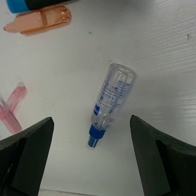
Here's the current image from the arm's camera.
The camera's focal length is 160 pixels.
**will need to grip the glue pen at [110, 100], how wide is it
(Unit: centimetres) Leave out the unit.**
3.1

